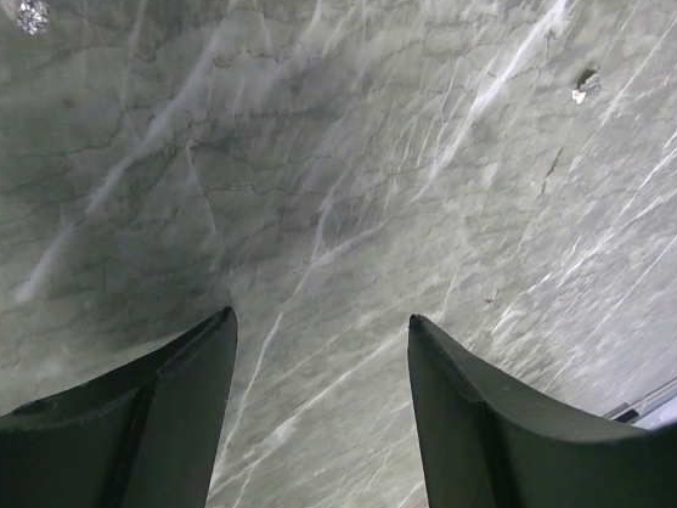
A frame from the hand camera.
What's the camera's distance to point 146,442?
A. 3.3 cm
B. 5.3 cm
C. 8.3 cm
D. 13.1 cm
C
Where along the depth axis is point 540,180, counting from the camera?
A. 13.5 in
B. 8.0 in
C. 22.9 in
B
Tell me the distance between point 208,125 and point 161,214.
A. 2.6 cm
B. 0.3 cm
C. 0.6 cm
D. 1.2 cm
A
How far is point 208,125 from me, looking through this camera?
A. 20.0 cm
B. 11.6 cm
B
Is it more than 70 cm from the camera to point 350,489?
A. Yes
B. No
B
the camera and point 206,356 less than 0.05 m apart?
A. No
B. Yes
A
